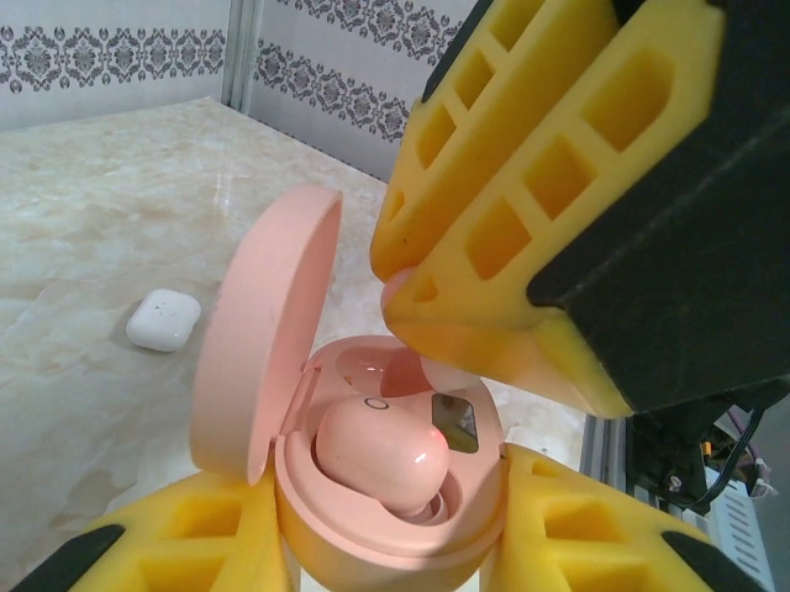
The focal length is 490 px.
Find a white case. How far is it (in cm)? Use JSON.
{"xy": [163, 320], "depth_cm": 37.2}
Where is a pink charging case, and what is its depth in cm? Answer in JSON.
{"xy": [324, 524], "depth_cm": 6.7}
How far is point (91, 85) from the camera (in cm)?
63.2
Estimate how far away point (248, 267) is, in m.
0.067
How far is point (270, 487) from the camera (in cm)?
7.2
